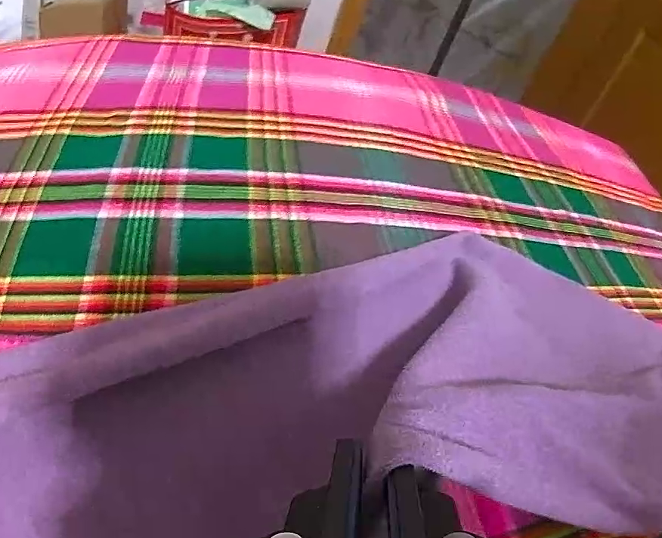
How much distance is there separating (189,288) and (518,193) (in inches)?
9.25

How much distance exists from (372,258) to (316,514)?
15.0 centimetres

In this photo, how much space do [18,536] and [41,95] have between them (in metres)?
0.273

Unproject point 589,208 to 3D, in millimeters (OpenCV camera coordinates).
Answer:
(204, -53, 331)

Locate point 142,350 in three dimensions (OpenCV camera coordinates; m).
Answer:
(-0.070, 0.028, 0.160)

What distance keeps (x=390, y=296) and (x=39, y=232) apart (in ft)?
0.545

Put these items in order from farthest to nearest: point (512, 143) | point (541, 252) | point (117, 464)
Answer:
point (512, 143), point (541, 252), point (117, 464)

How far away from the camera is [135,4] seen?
857mm

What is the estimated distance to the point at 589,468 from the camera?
0.498 ft

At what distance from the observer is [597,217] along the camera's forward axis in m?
0.326

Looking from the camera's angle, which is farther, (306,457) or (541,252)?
(541,252)

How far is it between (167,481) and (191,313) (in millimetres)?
64

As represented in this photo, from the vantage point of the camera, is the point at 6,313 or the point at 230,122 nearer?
the point at 6,313

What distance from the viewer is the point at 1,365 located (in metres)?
0.142

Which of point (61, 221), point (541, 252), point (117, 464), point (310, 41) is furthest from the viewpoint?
point (310, 41)

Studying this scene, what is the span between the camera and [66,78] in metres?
0.280

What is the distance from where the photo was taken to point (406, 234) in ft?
0.800

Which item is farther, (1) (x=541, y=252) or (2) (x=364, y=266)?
(1) (x=541, y=252)

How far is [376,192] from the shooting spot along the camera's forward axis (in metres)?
0.263

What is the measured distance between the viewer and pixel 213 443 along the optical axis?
14.7 centimetres

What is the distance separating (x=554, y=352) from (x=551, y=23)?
5.191 ft

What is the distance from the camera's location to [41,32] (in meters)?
0.731

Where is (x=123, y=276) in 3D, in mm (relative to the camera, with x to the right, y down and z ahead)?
(-88, 1, 185)
